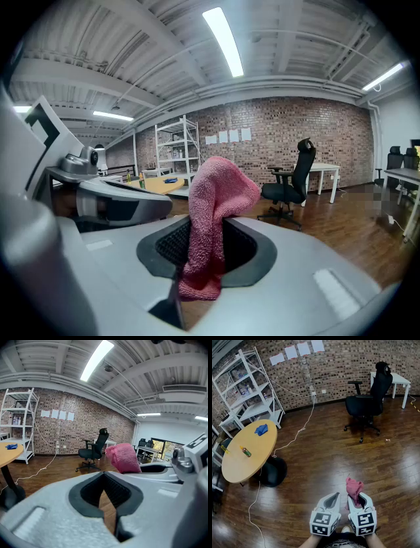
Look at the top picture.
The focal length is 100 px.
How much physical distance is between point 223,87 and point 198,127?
1.201 m

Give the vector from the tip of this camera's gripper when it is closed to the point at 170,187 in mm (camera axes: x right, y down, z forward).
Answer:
(-398, 181, 885)

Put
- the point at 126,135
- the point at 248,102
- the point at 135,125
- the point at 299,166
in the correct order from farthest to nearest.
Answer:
the point at 126,135 > the point at 135,125 > the point at 248,102 > the point at 299,166

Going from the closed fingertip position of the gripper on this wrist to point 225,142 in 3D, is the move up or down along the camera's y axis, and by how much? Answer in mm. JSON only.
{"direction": "up", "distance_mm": 627}

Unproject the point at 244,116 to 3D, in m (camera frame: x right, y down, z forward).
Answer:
(0.858, -1.172, 2.170)

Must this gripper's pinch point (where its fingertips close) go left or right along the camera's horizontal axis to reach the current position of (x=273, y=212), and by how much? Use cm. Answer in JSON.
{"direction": "right", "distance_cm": 111.2}

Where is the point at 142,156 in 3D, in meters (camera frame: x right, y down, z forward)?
(-2.750, -0.358, 3.679)

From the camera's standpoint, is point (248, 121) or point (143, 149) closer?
point (248, 121)

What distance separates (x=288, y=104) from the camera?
1746 millimetres

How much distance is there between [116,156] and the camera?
467.0 centimetres

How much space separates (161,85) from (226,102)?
1.777 m

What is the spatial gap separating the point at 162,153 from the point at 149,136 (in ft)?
3.249

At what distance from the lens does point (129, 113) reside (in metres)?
2.971

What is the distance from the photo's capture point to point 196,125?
101.80 inches

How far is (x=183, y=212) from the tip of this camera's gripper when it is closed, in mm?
1930

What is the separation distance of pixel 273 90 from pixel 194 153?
8.632 ft

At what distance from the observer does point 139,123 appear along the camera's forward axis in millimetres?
3209

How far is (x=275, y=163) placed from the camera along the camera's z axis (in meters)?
2.037

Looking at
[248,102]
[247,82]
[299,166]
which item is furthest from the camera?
[248,102]

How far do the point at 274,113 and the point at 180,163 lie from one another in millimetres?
2852

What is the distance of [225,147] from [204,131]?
72.9 cm

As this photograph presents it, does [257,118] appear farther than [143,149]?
No

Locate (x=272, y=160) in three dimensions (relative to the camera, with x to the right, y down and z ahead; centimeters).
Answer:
(147.0, -10.8, 205.1)

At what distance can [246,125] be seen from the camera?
2.178 m

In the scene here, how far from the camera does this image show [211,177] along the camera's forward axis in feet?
0.314

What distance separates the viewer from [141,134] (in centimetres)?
360.6
